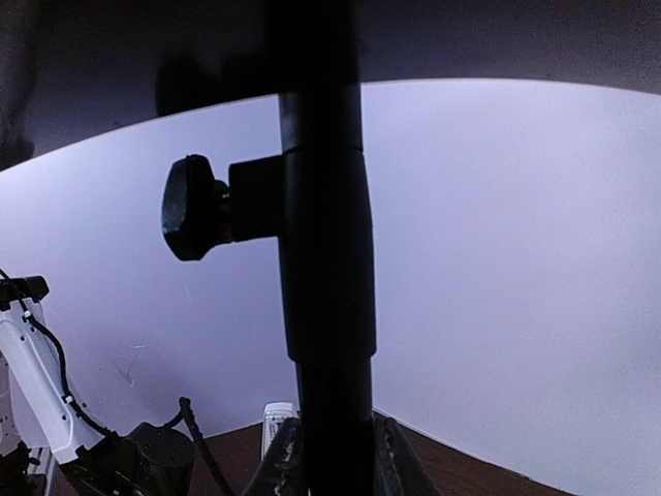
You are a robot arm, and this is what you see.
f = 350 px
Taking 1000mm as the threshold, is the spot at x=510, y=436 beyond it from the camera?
no

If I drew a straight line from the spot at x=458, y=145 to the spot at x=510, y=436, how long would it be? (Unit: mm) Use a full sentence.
The real-world distance between the spot at x=458, y=145 and the spot at x=510, y=436 is approximately 498mm.

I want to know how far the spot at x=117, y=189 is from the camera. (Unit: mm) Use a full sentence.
The camera sees the spot at x=117, y=189 at a depth of 609mm.

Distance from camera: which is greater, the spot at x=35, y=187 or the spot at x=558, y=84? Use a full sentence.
Of the spot at x=35, y=187 and the spot at x=558, y=84, the one with the larger depth is the spot at x=35, y=187.

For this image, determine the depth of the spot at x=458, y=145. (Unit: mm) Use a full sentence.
As far as I can tell, the spot at x=458, y=145 is 552mm from the camera.

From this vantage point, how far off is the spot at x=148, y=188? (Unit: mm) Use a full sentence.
The spot at x=148, y=188 sits 647mm from the camera.

